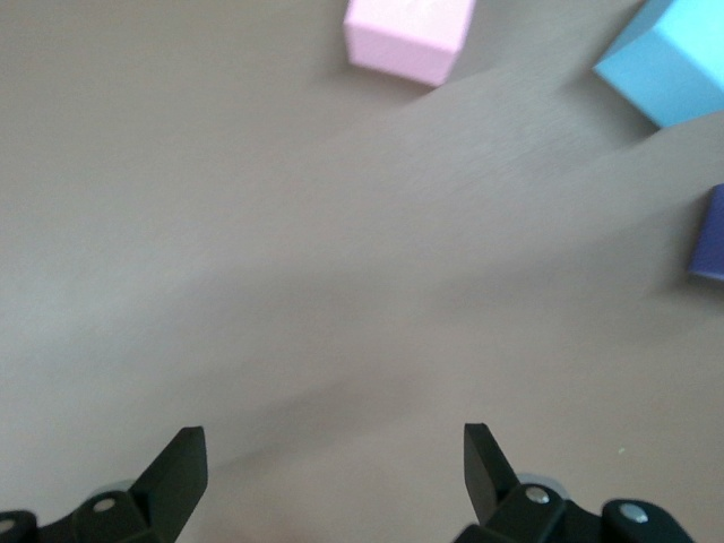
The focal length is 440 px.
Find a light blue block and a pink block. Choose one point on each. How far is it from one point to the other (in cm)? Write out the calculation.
Light blue block: at (664, 62), depth ≈ 22.9 cm
Pink block: at (408, 39), depth ≈ 22.7 cm
Offset across the image ≈ 13.6 cm
Depth offset = 22.9 − 22.7 = 0.2 cm
Straight-line distance = √(offset across the image² + depth offset²) = √(13.6² + 0.2²) = 13.6 cm
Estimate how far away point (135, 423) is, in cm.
31.5
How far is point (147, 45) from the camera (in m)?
0.282
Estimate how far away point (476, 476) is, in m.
0.133
